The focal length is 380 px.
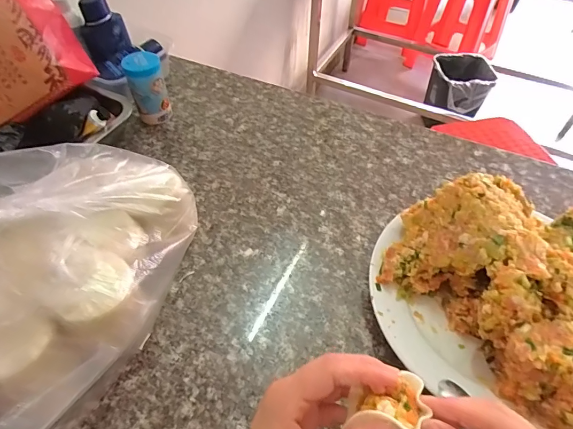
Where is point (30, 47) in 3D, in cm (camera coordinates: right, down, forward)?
(-28.5, -18.6, 42.6)

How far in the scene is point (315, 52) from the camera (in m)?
1.557

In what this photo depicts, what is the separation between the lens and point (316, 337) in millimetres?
369

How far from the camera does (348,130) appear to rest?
1.843 ft

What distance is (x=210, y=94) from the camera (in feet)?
2.016

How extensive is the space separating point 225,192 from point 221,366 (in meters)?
0.214

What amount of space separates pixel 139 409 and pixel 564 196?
1.758 feet

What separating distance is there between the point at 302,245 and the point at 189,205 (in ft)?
0.435

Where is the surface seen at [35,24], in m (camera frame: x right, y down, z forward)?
(-0.282, -0.213, 0.430)

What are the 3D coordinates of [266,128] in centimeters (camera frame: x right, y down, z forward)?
(-2.9, -12.5, 55.9)

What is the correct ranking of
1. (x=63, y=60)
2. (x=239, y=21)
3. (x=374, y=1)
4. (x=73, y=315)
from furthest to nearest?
(x=374, y=1) > (x=239, y=21) > (x=63, y=60) > (x=73, y=315)

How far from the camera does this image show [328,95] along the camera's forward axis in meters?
1.903

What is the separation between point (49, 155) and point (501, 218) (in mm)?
413

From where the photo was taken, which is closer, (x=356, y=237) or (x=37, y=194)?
(x=37, y=194)

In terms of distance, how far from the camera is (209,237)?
44.1 centimetres

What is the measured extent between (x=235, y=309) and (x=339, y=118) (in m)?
0.335

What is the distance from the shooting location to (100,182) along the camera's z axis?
1.136 ft

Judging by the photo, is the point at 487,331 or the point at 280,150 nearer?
the point at 487,331

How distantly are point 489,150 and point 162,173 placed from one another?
0.438 meters

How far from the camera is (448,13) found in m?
2.008

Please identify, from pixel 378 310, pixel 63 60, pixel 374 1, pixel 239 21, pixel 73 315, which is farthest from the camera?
pixel 374 1

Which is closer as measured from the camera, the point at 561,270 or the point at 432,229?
the point at 561,270

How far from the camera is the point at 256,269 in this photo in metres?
0.414
